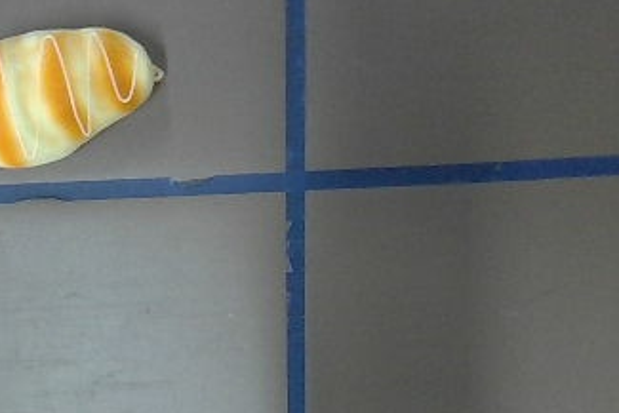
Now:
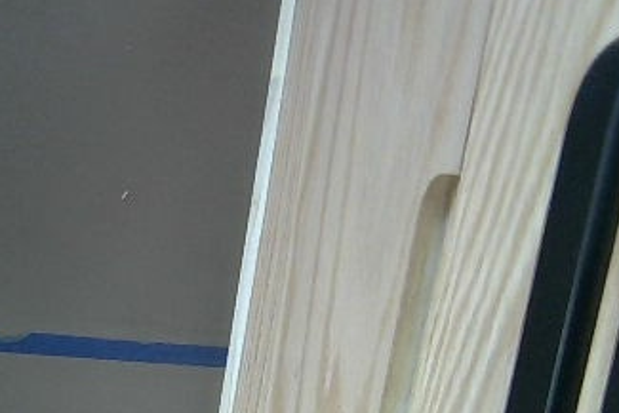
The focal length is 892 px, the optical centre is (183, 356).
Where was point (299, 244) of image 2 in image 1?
out of view
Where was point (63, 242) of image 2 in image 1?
out of view
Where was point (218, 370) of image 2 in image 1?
out of view
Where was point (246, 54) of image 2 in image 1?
out of view
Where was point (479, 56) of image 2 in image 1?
out of view
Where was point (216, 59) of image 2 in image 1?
out of view
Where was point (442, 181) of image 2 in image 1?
out of view
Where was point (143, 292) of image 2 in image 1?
out of view
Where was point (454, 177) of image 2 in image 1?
out of view
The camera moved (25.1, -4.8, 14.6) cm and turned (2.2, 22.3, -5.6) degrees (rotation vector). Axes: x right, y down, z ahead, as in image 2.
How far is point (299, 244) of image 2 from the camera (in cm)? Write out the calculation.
Same point in image 1: out of view, so can't triangulate
Estimated depth: about 35.7 cm
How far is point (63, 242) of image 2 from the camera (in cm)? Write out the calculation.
Same point in image 1: out of view, so can't triangulate
Estimated depth: about 39.0 cm
